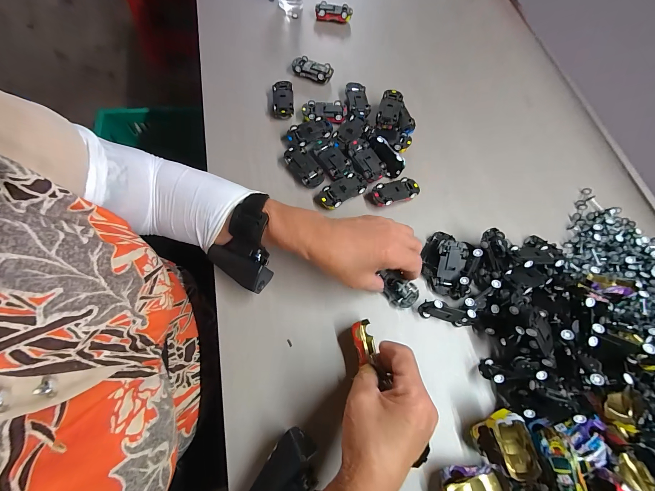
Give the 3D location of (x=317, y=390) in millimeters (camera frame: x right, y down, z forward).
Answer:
(-11, 151, 297)

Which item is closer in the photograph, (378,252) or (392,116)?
(378,252)

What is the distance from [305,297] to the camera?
33.1cm

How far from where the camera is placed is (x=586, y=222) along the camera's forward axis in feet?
1.305

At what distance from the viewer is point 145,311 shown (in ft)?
0.815

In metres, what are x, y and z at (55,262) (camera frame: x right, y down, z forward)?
(-0.182, 0.012, 0.191)

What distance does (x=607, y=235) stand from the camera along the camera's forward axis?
1.232 feet

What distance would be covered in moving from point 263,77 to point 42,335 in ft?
1.401

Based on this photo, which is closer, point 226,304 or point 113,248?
point 113,248

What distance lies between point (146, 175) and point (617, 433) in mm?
540

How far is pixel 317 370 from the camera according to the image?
305 mm

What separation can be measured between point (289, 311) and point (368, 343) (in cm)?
9.5

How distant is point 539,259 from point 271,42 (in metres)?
0.516

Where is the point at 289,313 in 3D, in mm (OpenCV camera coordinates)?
(-43, 78, 326)

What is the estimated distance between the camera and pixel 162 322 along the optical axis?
266 mm

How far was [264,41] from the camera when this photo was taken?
483 mm

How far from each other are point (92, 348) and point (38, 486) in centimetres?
7.5

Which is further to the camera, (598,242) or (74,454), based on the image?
(598,242)

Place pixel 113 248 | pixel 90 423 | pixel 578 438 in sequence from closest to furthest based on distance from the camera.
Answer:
pixel 90 423
pixel 113 248
pixel 578 438

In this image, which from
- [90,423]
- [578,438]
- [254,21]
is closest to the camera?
[90,423]

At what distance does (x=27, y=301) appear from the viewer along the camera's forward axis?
170 millimetres

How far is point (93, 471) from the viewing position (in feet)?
0.581

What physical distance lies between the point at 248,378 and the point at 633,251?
501 mm
